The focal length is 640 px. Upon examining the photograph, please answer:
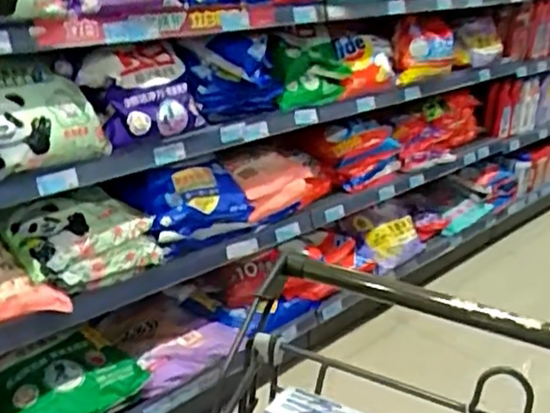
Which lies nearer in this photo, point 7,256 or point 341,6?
point 7,256

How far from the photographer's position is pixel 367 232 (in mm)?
1926

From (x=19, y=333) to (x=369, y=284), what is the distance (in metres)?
0.822

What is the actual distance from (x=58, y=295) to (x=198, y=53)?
633 mm

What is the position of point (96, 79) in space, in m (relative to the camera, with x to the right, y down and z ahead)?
(-0.363, -0.258, 1.300)

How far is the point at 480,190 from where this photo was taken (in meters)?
2.266

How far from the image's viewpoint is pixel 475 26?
195.6cm

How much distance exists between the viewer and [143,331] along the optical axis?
169.7 centimetres

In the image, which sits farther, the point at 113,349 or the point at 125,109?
the point at 113,349

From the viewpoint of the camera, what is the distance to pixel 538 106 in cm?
228.4

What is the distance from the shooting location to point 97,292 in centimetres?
136.0

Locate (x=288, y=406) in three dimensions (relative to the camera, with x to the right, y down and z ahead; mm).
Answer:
(12, 181, 577)

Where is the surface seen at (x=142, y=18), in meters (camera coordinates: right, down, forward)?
(-0.266, -0.378, 1.285)

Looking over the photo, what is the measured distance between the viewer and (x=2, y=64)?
1217mm

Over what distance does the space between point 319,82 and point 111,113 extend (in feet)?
1.799

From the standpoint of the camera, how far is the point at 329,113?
5.167 ft

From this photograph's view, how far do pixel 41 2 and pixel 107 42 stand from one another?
0.139 meters

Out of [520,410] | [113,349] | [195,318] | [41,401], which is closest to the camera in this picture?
[520,410]

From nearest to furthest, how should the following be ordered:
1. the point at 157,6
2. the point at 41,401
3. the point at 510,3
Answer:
the point at 157,6 → the point at 41,401 → the point at 510,3

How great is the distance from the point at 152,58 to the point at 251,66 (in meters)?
0.223

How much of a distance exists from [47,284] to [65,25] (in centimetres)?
50.1

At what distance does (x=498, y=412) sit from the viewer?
557 millimetres

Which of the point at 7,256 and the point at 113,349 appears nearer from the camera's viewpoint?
the point at 7,256
